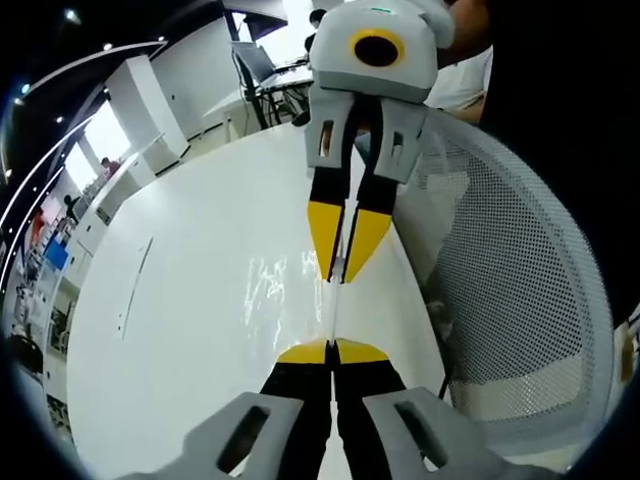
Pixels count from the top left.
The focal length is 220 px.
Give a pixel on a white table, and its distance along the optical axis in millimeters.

(x=180, y=300), 314 mm

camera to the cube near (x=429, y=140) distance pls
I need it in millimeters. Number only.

no cube in view

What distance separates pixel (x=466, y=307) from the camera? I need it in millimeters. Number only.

203

